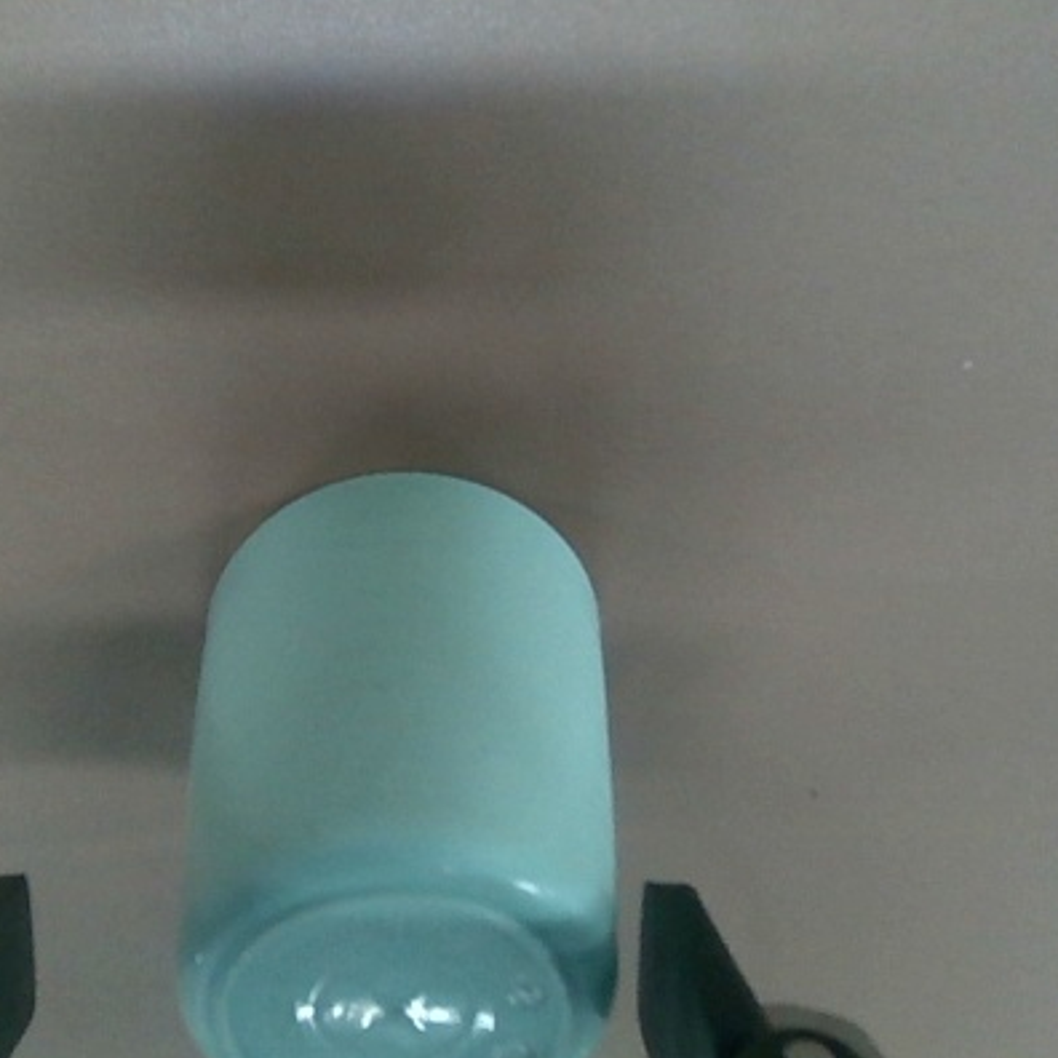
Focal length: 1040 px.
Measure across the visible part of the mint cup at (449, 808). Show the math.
Physical size ≈ 5.8 cm
Opposite edges: (189, 795), (613, 817)
Size in the image = √((613 - 189)² + (817 - 795)²) = 425 px
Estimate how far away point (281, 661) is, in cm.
14.9
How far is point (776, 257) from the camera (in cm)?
16.6
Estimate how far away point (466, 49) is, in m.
0.152
